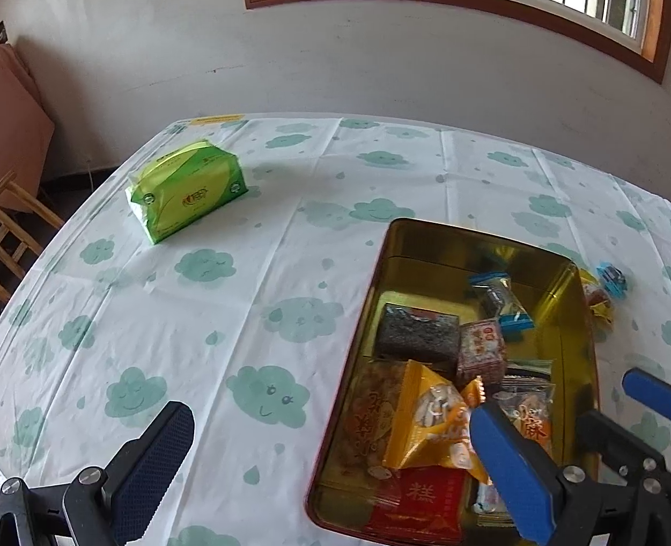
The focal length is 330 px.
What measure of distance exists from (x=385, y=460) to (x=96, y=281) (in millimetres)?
360

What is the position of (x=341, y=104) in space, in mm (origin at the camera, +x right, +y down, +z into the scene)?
(23, -633, 1129)

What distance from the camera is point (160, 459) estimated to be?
7.5 centimetres

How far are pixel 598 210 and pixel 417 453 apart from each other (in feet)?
1.462

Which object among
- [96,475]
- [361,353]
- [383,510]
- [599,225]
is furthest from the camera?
[599,225]

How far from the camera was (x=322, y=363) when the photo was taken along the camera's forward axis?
0.794ft

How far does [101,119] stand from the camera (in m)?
1.338

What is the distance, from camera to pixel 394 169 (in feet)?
1.351

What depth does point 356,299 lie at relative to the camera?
27.9cm

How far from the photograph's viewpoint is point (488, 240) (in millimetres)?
257

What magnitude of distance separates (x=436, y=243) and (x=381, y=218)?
8.8 centimetres

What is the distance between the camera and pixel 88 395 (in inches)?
8.81

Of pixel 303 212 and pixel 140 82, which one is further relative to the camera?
pixel 140 82

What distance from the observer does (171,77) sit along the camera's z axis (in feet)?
3.749

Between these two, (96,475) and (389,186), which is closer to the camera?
(96,475)

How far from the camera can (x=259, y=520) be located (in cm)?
16.5

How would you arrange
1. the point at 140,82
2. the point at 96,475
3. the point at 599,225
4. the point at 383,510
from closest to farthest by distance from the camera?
1. the point at 96,475
2. the point at 383,510
3. the point at 599,225
4. the point at 140,82

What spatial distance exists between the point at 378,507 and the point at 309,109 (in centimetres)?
127.8

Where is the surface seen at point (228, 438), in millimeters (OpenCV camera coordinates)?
(-77, 116, 204)

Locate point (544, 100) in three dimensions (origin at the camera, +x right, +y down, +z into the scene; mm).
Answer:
(730, -634, 884)

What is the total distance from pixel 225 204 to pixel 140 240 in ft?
0.376

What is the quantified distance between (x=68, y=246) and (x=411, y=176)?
1.612ft

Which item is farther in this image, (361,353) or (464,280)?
(464,280)
